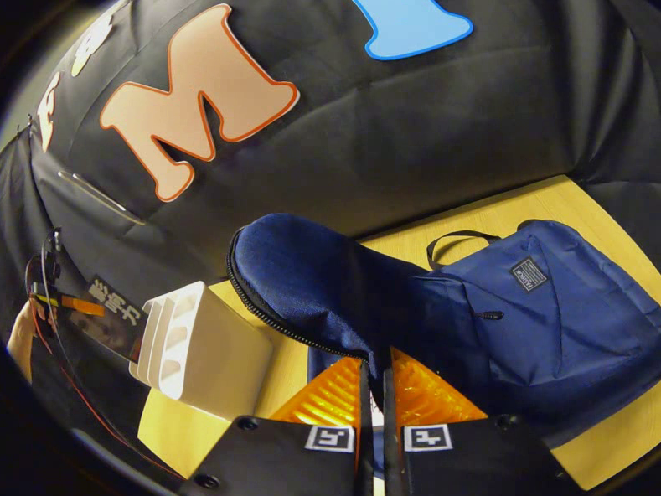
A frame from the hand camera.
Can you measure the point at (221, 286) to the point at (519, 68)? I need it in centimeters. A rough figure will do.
Just about 92 centimeters.
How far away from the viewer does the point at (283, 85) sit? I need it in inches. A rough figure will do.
Roughly 13 inches from the viewpoint.
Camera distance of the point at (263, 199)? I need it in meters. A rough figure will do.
The point at (263, 199) sits about 0.50 meters away.
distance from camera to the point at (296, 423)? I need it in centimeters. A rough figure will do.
It's 7 centimeters away.
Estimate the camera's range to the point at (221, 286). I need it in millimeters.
780 millimeters from the camera.
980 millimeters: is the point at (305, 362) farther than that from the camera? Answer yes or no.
No
